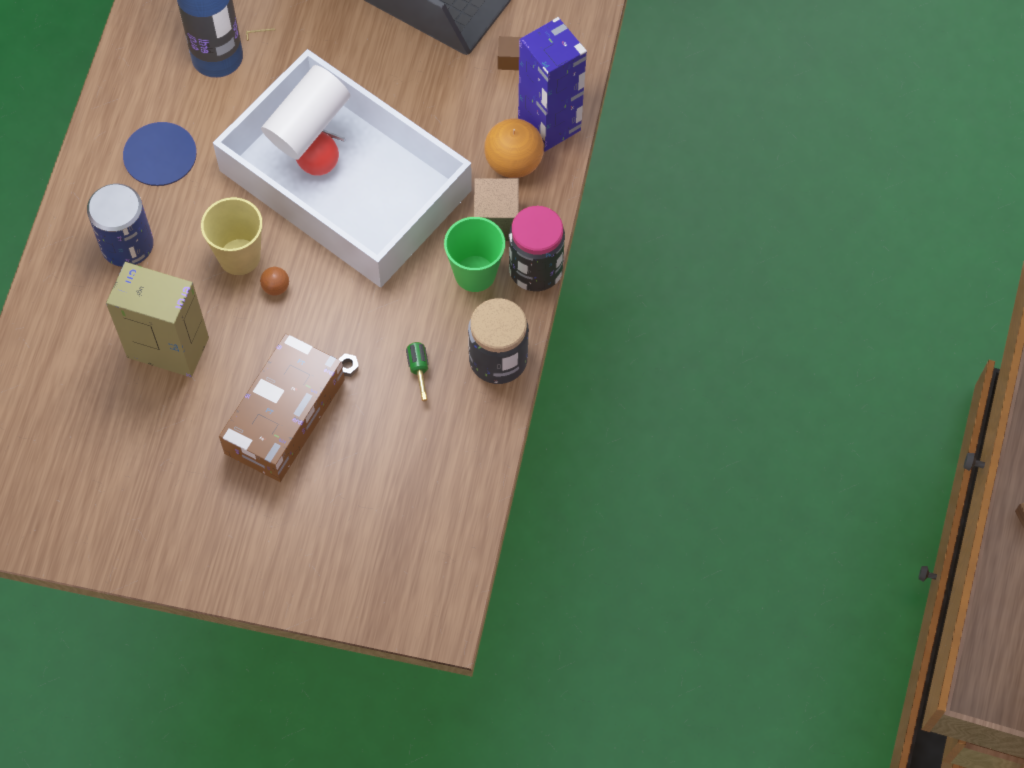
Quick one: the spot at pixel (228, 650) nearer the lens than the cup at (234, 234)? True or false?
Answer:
False
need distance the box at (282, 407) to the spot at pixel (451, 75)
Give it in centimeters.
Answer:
My estimate is 60 cm.
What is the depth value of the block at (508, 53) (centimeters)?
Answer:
Depth: 285 cm.
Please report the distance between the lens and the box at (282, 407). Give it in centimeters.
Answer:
Around 259 cm.
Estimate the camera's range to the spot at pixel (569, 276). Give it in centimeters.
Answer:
The spot at pixel (569, 276) sits about 368 cm away.
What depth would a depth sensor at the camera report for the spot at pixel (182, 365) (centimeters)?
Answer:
Roughly 264 cm from the viewpoint.
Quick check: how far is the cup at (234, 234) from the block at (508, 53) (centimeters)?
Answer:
Somewhere around 48 cm.
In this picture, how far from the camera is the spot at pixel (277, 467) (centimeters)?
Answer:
It's about 256 cm away.
